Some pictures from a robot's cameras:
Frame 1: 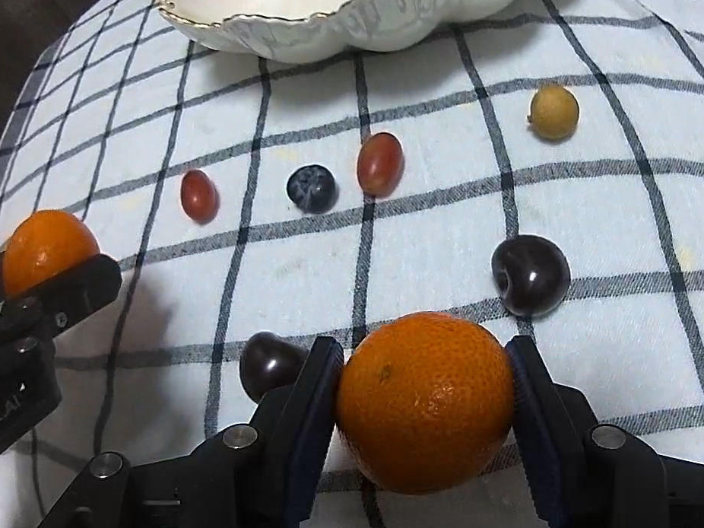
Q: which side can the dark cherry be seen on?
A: right
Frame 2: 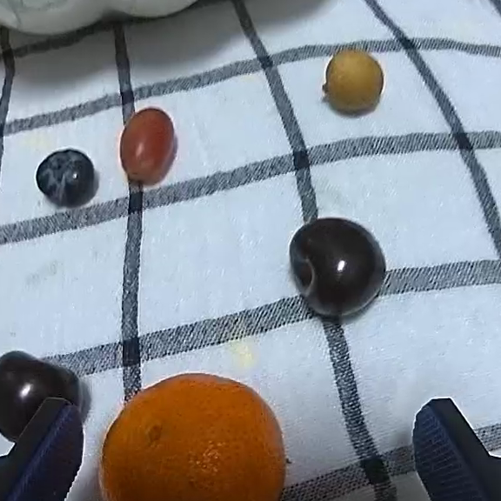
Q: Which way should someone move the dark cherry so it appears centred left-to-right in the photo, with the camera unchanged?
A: left
